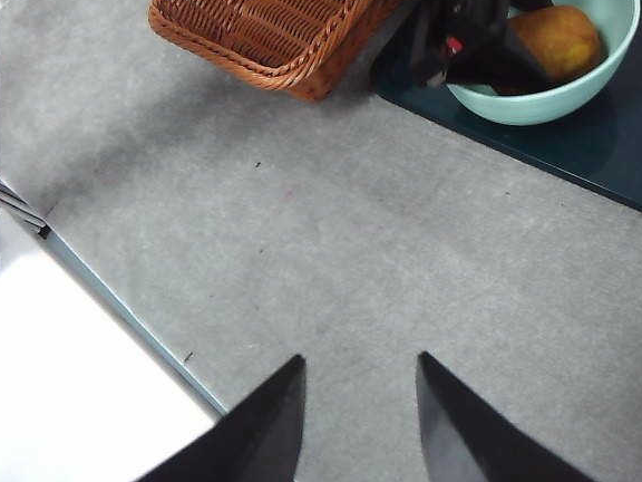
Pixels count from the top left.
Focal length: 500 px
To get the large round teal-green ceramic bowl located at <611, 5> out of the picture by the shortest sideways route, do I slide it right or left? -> right
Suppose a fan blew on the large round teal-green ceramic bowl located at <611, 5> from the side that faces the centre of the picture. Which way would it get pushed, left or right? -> right
